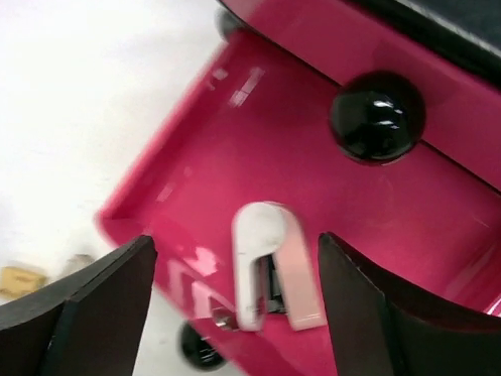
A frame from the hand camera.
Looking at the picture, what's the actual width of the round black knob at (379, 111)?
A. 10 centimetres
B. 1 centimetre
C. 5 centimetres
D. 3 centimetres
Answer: D
